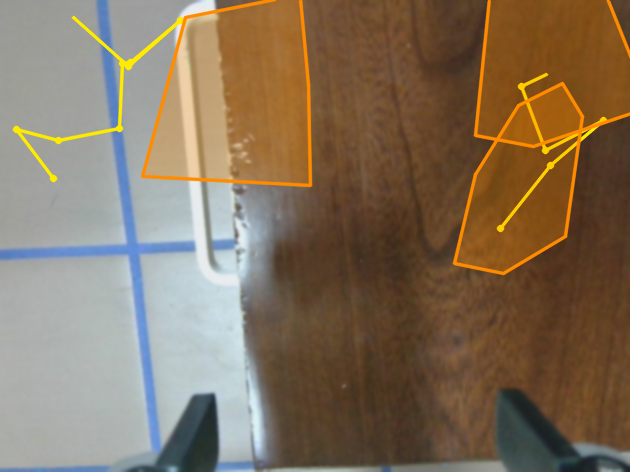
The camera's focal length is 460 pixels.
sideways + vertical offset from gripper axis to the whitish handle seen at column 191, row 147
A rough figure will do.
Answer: About 88 mm to the left and 98 mm up.
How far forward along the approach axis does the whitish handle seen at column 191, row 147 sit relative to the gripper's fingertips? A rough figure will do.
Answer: Something like 120 mm.
